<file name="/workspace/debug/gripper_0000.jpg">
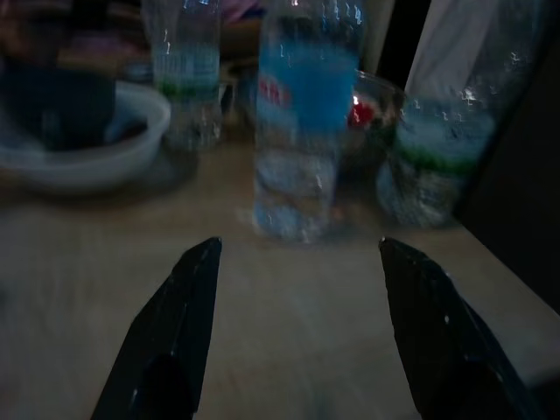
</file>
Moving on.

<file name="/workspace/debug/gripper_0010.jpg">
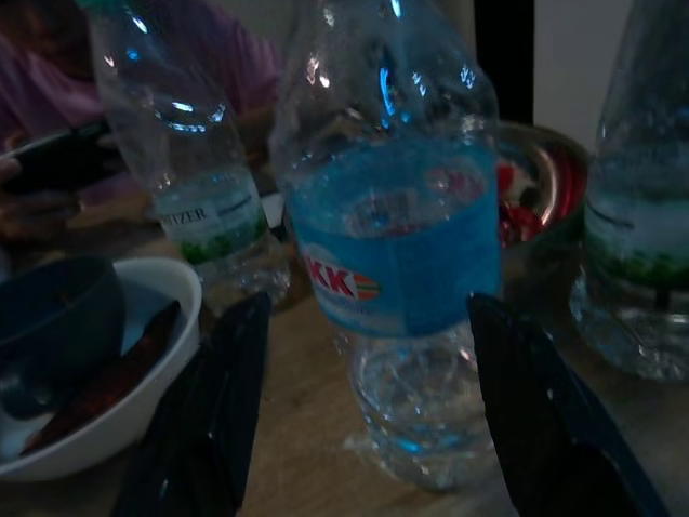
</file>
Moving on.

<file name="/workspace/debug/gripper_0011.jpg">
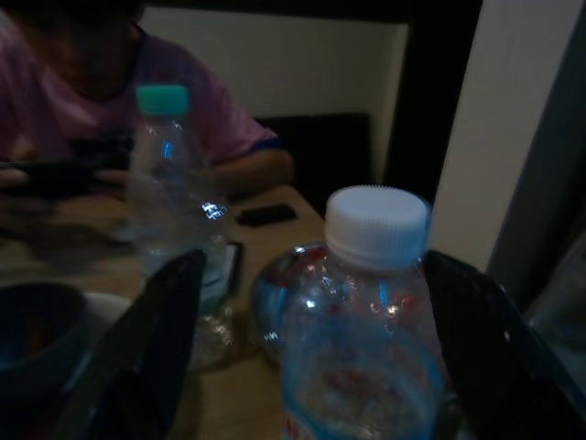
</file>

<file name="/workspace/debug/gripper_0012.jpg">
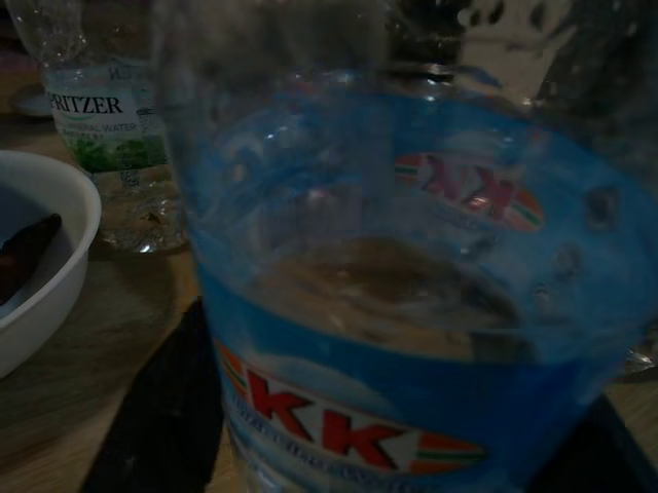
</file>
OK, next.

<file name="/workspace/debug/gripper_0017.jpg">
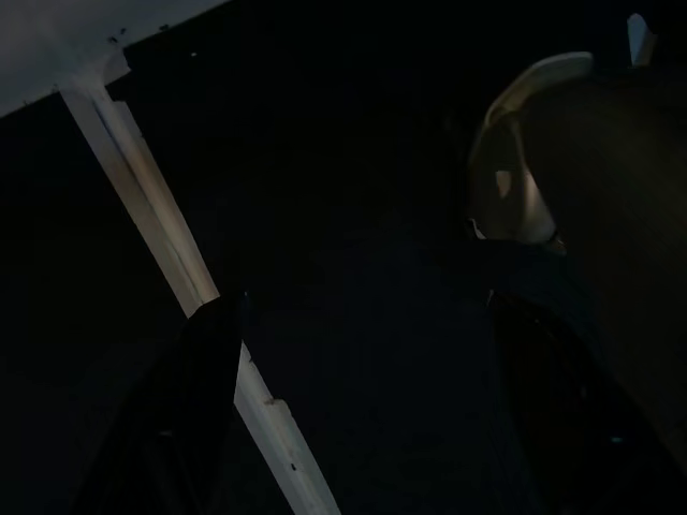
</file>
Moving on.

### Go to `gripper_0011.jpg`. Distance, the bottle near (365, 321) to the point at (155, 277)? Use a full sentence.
The real-world distance between the bottle near (365, 321) and the point at (155, 277) is approximately 6.3 centimeters.

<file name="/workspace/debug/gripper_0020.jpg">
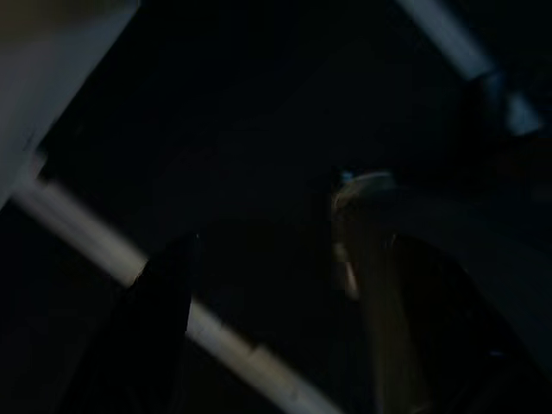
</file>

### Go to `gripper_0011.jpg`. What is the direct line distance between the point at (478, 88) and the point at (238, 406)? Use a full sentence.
In the real scene, the point at (478, 88) and the point at (238, 406) are separated by 56.7 centimeters, point to point.

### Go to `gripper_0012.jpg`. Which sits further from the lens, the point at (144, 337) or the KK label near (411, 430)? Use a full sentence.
Comparing the KK label near (411, 430) with the point at (144, 337), the object at greater depth is the point at (144, 337).

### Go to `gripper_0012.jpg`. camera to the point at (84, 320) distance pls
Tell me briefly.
The point at (84, 320) is at a depth of 19.7 centimeters.

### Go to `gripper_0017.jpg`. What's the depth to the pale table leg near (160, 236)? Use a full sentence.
The pale table leg near (160, 236) has a depth from the camera of 55.9 centimeters.

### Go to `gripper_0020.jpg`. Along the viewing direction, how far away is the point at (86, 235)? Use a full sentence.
The camera sees the point at (86, 235) at a depth of 54.0 centimeters.

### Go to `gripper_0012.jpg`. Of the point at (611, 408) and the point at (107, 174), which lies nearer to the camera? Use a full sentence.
Of the point at (611, 408) and the point at (107, 174), the camera is closer to the point at (611, 408).

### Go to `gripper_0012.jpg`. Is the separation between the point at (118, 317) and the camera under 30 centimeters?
Yes.

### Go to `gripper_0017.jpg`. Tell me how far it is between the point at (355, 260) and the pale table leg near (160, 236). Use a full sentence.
As the crow flies, the point at (355, 260) to the pale table leg near (160, 236) is 25.0 centimeters.

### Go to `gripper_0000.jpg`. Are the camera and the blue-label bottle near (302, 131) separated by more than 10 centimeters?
Yes.

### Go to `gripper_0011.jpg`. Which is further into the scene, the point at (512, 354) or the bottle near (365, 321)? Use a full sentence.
Comparing the point at (512, 354) with the bottle near (365, 321), the object at greater depth is the bottle near (365, 321).

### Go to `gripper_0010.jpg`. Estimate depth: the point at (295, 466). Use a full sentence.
The estimated depth of the point at (295, 466) from the camera is 21.2 centimeters.

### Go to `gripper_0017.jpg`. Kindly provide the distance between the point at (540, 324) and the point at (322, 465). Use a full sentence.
In the real scene, the point at (540, 324) and the point at (322, 465) are separated by 66.5 centimeters, point to point.

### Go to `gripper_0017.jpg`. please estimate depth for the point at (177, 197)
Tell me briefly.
The depth of the point at (177, 197) is 54.3 centimeters.

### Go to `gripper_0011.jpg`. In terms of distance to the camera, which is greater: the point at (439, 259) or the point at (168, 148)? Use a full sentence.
Of the point at (439, 259) and the point at (168, 148), the one sitting further away is the point at (168, 148).

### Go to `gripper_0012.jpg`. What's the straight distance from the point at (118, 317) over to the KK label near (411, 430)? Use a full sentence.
As the crow flies, the point at (118, 317) to the KK label near (411, 430) is 18.2 centimeters.

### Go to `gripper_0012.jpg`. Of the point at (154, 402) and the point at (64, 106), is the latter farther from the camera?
Yes.

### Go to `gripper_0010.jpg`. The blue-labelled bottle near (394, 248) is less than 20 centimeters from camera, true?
Yes.

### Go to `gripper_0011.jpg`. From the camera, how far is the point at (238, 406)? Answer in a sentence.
The distance between the camera and the point at (238, 406) comes out to 28.2 centimeters.

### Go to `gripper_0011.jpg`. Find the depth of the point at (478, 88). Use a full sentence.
From where the picture was taken, the point at (478, 88) is about 58.5 centimeters away.

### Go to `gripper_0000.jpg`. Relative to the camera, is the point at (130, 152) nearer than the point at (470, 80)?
No.

